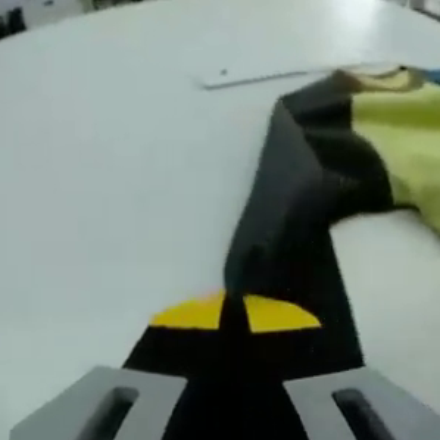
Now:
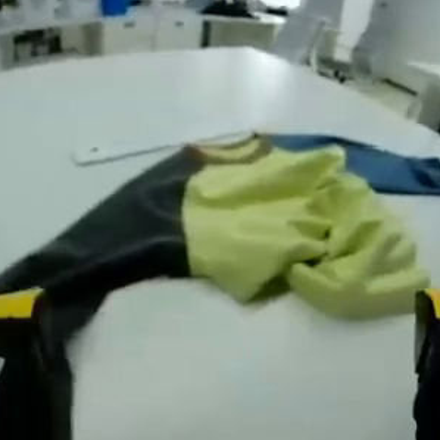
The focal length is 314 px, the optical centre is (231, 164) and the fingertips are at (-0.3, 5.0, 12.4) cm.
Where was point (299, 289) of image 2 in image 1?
out of view
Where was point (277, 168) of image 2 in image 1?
out of view
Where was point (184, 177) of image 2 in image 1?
[348, 104]
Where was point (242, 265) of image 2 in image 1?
out of view
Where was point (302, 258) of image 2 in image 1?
out of view
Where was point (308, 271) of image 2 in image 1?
out of view
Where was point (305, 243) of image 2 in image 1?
out of view
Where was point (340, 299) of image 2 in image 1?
out of view
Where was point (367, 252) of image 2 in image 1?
out of view
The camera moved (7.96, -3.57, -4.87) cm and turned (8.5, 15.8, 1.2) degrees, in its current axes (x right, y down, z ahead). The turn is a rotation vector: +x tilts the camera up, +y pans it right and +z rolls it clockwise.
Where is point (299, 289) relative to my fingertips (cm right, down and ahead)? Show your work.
In image 1: out of view, so can't triangulate
Estimated depth ≈ 24.1 cm
Right of the camera ≈ 5.6 cm
Down from the camera ≈ 10.3 cm
From the fingertips = (right, down, depth) - fingertips = (5.6, 10.3, 24.1) - (-0.3, 5.0, 12.4) = (5.9, 5.3, 11.7) cm
Would closing now pinch that exact spot? no
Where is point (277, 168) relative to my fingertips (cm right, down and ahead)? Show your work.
In image 1: out of view, so can't triangulate
Estimated depth ≈ 35.8 cm
Right of the camera = (x - centre x) × depth / focal length = (277 - 231) × 35.8 / 314 = 5.2 cm
Down from the camera = (y - centre y) × depth / focal length = (168 - 164) × 35.8 / 314 = 0.5 cm
From the fingertips = (right, down, depth) - fingertips = (5.2, 0.5, 35.8) - (-0.3, 5.0, 12.4) = (5.5, -4.5, 23.4) cm
Would closing now pinch that exact spot? no
